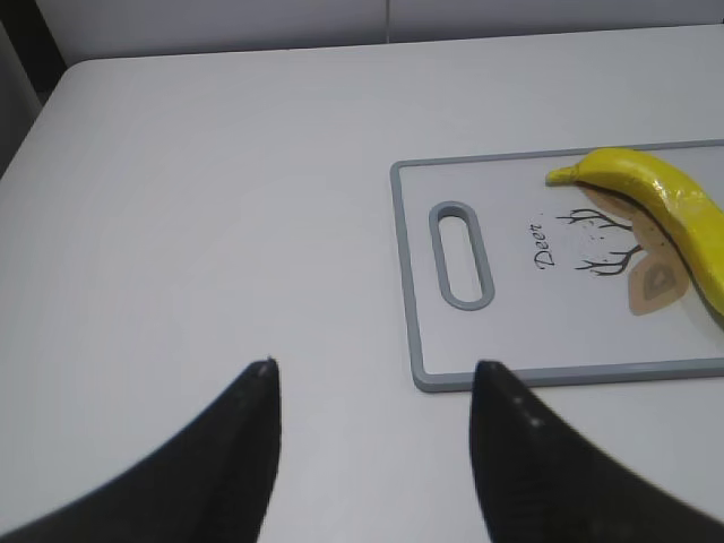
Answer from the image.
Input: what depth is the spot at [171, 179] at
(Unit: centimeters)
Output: 53.3 centimeters
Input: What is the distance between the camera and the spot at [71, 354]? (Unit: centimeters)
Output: 41.2 centimeters
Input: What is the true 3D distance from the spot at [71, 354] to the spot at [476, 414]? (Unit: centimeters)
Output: 38.5 centimeters
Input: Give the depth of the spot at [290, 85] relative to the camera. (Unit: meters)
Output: 0.622 meters
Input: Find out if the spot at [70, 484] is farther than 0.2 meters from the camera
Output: yes
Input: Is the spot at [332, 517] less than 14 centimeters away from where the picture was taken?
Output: no
